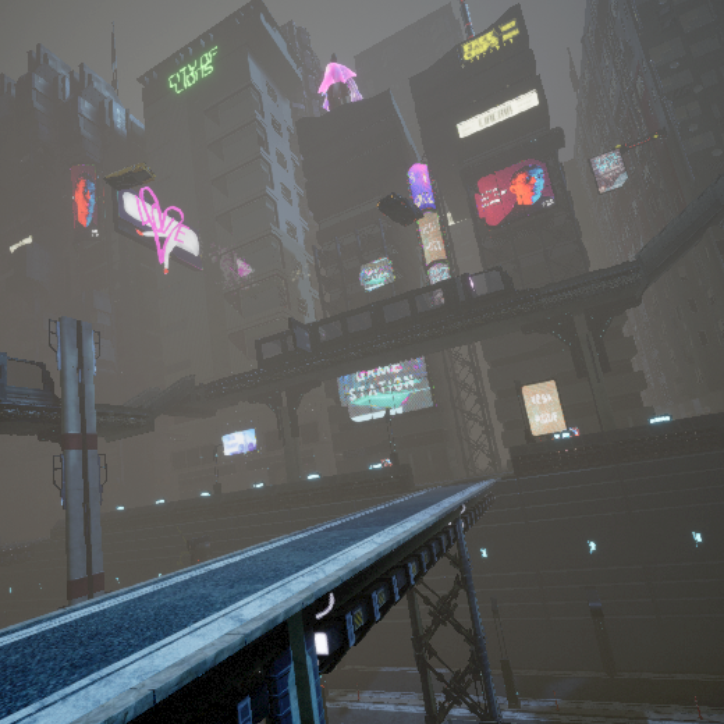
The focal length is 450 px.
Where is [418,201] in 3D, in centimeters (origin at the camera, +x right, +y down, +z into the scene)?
(640, -1851, 5372)

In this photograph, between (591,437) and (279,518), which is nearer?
(591,437)

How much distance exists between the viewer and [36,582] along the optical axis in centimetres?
4625

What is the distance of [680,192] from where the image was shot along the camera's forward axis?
4042 centimetres

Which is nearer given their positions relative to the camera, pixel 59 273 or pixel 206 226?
pixel 206 226

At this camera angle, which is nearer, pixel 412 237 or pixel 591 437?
pixel 591 437

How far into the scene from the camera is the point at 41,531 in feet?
223

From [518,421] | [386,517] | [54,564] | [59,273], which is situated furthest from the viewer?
[59,273]

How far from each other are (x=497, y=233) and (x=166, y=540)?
4390 cm

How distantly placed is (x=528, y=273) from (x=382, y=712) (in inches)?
1475

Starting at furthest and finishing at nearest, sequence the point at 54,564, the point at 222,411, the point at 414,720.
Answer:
the point at 222,411, the point at 54,564, the point at 414,720

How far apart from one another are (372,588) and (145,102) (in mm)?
89304

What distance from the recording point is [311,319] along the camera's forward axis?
216ft

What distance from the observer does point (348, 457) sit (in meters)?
47.7

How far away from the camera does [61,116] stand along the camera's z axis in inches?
3010

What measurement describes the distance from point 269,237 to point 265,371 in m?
28.3

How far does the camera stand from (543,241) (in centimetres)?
4134

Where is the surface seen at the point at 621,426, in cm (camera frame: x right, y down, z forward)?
(2141, 548, 3763)

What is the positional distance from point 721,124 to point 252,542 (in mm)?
52156

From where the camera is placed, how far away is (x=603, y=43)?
50.9 meters

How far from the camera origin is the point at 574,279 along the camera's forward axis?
31.7 m

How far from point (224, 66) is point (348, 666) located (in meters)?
79.6

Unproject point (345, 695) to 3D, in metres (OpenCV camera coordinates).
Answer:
(-1.08, 21.73, 27.46)
